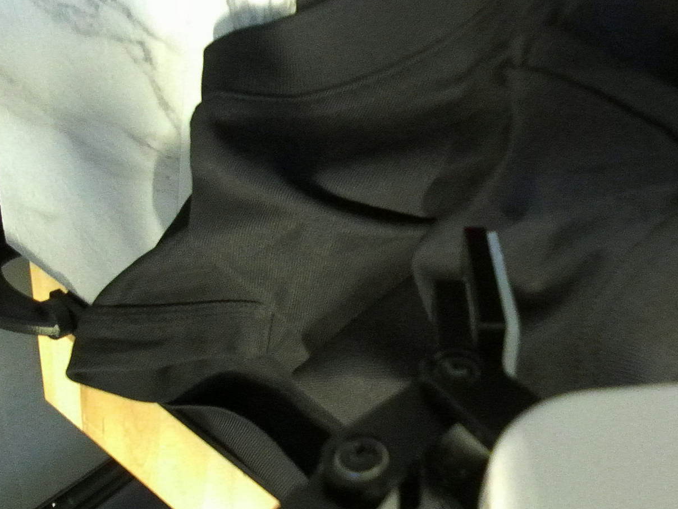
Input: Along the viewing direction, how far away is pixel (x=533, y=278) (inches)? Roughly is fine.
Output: 7in
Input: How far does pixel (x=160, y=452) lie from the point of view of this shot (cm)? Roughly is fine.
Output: 46cm
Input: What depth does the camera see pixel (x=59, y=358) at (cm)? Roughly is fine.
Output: 50cm
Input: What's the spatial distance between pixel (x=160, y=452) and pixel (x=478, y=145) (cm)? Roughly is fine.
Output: 37cm
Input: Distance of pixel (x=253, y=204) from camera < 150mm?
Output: no
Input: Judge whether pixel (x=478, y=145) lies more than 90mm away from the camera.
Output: yes
